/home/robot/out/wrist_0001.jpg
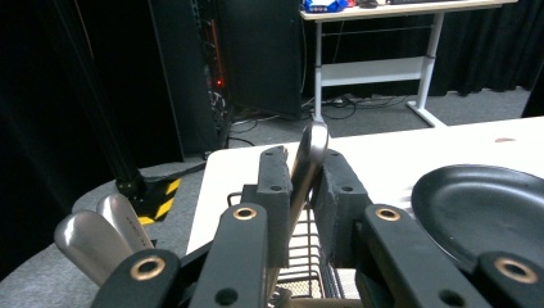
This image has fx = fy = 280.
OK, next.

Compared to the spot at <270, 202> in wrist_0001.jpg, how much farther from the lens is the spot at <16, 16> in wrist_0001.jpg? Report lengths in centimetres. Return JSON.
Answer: {"result_cm": 83.0}
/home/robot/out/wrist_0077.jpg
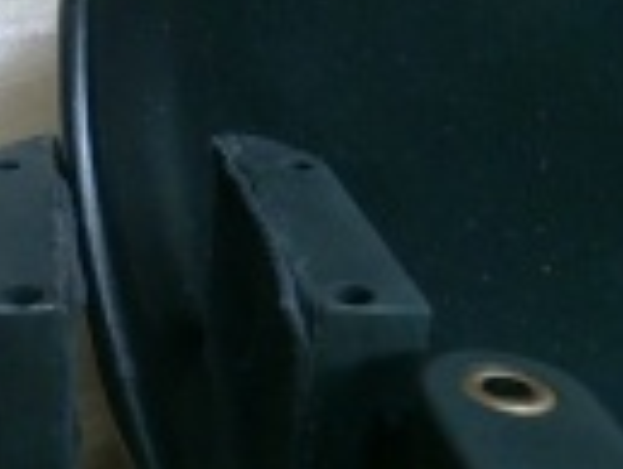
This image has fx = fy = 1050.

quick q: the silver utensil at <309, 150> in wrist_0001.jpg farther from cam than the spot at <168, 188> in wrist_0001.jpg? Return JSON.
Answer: {"result": false}
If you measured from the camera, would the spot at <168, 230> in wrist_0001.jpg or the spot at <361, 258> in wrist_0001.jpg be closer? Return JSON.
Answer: {"result": "spot at <361, 258> in wrist_0001.jpg"}
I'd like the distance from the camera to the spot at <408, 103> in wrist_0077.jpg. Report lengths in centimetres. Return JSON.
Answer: {"result_cm": 19.2}
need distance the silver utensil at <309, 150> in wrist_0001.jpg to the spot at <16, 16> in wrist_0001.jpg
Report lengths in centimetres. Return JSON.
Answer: {"result_cm": 126.3}
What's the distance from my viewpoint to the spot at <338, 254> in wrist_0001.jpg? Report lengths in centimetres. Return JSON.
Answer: {"result_cm": 7.9}
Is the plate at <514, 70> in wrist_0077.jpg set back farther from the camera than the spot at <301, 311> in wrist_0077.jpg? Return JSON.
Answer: {"result": true}
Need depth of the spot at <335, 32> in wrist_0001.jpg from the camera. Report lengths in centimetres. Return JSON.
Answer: {"result_cm": 182.9}
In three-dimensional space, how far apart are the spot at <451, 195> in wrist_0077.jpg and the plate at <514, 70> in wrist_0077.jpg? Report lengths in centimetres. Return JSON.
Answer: {"result_cm": 3.3}
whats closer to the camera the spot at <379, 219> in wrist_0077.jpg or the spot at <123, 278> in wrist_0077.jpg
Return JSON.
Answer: {"result": "spot at <123, 278> in wrist_0077.jpg"}
